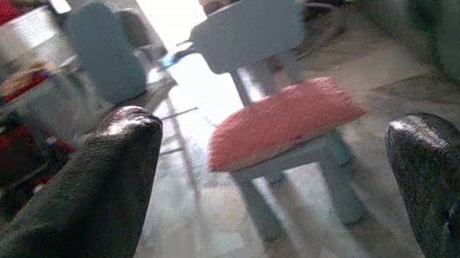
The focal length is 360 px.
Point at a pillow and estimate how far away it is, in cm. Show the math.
Position in the image: (306, 109)
Edges: (210, 154), (345, 92)
Apparent size = sqrt((345 - 210)**2 + (154 - 92)**2) = 149 px
Actual size ~ 39.9 cm
Distance = focal length * actual size / apparent size = 360 * 39.9 / 149 = 96.4 cm
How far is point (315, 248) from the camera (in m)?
0.985
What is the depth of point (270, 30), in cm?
103.3
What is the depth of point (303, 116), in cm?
91.2
